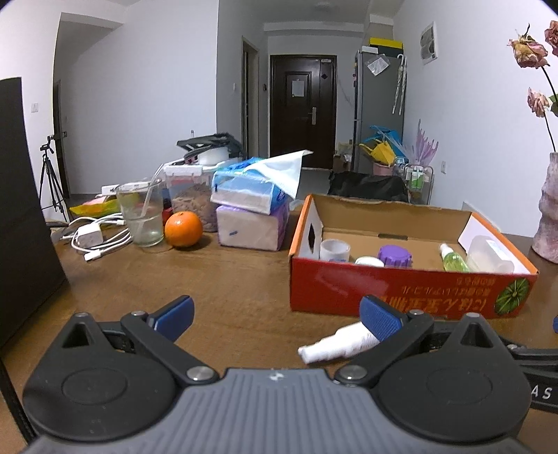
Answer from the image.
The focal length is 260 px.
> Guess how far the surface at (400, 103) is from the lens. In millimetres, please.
Roughly 2443 mm from the viewpoint.
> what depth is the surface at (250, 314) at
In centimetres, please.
Around 28.3 cm.
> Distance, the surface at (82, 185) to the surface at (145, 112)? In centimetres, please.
Close to 169.7 cm.
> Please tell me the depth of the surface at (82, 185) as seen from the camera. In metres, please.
Somewhere near 3.098 m.
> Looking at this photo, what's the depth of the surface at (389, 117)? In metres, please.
It's about 2.552 m away.
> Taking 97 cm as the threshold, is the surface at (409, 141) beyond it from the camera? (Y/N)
Y
